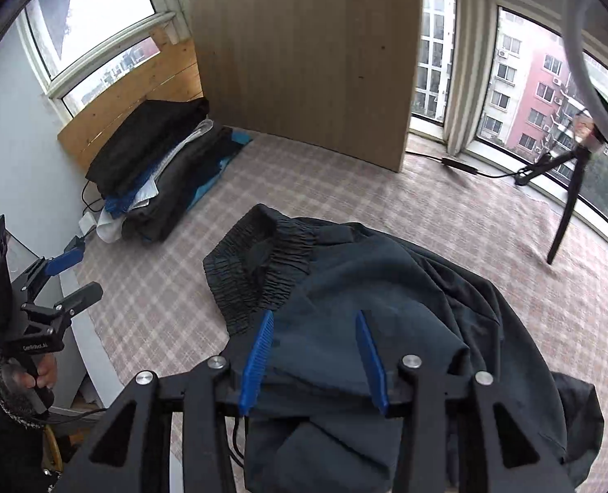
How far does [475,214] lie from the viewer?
316mm

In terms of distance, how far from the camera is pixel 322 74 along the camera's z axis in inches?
13.36

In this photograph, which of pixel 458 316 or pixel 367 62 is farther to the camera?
pixel 367 62

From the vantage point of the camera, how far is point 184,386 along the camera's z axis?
67mm

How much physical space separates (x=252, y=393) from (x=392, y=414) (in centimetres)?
4.5

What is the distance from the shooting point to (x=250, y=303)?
0.951 feet

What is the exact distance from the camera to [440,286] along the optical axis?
237mm

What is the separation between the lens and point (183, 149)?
378 millimetres

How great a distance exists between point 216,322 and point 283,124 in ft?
1.275

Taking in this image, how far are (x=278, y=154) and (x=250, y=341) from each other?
42.8 cm

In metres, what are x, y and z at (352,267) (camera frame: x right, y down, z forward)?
(0.047, 0.021, 0.243)

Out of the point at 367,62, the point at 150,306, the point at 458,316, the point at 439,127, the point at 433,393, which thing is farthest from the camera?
the point at 439,127

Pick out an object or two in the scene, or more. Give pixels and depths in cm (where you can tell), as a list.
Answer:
- dark trousers (374, 303)
- checked sheet (157, 286): 35.3 cm

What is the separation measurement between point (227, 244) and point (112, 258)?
30.6 cm

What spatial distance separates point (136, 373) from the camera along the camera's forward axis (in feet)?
0.918

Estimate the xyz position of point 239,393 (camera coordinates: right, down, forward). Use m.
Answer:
(-0.020, 0.045, 0.066)

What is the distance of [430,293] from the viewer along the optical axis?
0.226 metres

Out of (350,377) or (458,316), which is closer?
(350,377)
